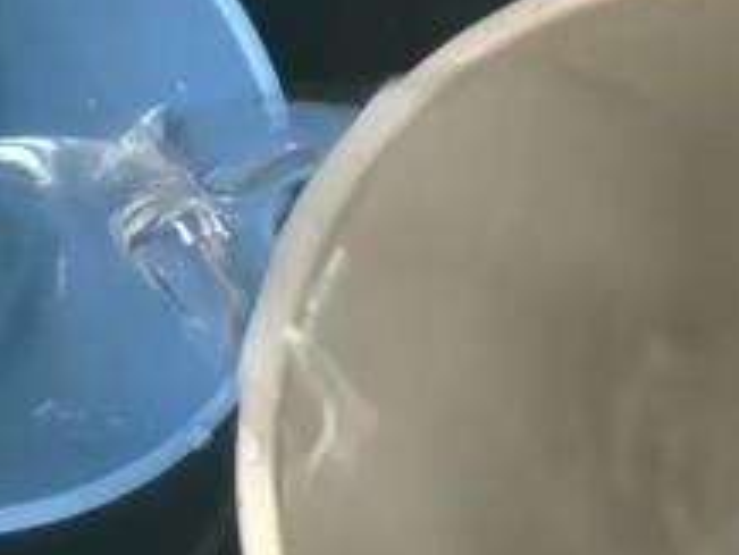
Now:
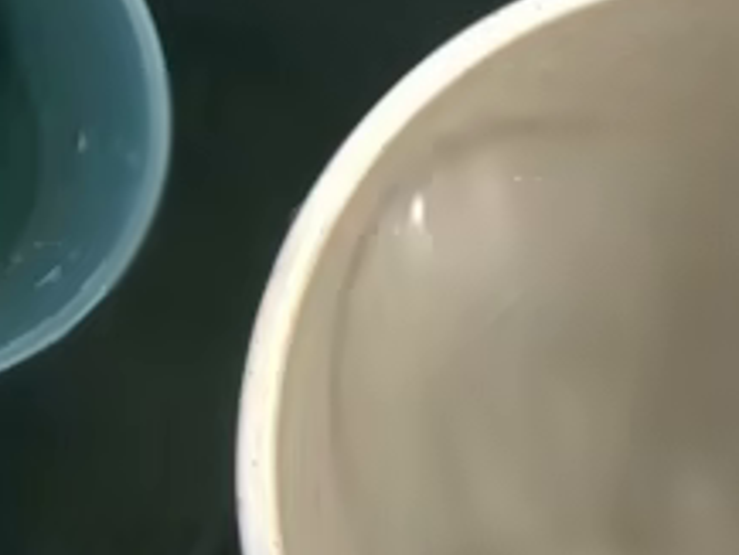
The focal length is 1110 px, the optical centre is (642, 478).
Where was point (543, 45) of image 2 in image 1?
moved
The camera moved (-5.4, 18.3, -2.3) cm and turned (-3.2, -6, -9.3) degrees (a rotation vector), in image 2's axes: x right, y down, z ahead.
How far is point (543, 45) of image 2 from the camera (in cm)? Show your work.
In image 1: it moved, so can't triangulate
Estimated depth ~ 8.3 cm
